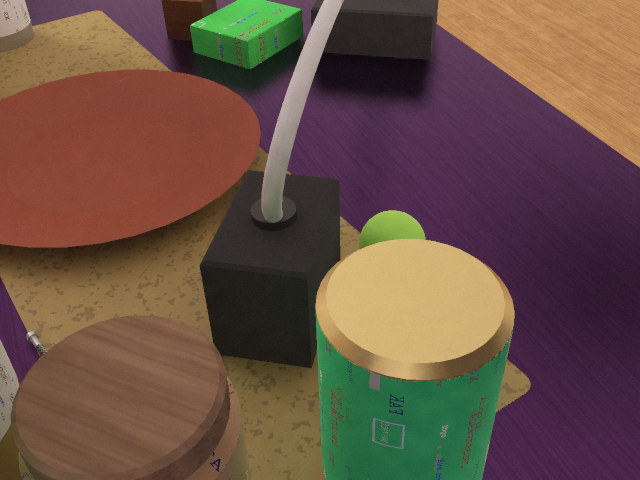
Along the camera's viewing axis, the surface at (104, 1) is 79.7 cm out.
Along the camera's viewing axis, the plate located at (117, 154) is 54.6 cm out.
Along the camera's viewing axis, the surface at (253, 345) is 38.1 cm out.
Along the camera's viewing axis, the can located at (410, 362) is 24.4 cm out.
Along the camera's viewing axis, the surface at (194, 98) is 59.4 cm out.
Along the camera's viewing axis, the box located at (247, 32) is 65.4 cm out.
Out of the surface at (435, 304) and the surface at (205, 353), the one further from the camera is the surface at (435, 304).
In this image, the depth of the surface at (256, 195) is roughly 39.1 cm.
